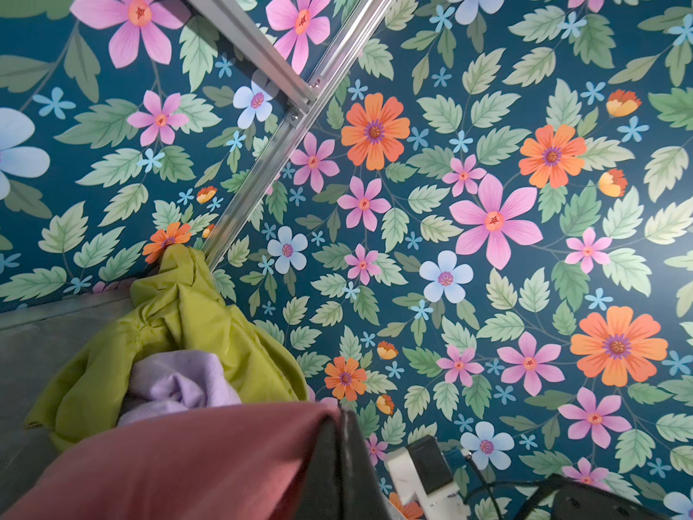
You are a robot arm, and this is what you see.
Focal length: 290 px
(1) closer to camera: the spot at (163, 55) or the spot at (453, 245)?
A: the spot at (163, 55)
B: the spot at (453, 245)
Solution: A: the spot at (163, 55)
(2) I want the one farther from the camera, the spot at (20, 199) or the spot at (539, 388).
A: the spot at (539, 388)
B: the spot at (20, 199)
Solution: A: the spot at (539, 388)
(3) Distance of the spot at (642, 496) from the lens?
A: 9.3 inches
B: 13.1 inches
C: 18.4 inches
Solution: C: 18.4 inches
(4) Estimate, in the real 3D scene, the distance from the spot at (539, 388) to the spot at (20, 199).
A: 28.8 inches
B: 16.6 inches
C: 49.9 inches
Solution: A: 28.8 inches
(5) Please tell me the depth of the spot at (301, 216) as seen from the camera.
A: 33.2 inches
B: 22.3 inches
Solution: B: 22.3 inches
